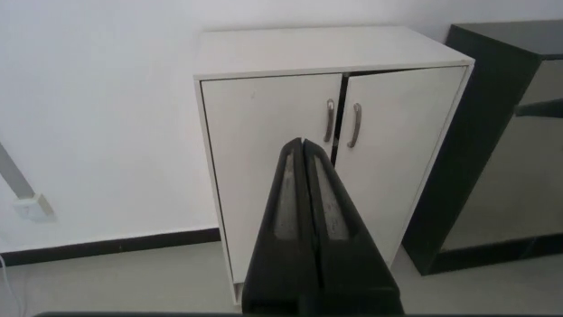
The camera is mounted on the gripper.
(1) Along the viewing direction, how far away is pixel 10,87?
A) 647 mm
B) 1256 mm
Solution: A
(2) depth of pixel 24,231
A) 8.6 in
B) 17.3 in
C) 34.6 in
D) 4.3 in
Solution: C
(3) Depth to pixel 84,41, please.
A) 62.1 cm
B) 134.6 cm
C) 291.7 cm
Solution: A
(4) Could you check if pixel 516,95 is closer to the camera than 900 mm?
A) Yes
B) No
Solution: A
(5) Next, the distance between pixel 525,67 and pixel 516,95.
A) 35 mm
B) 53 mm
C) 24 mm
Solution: B
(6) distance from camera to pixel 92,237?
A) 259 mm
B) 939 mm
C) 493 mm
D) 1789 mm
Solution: B
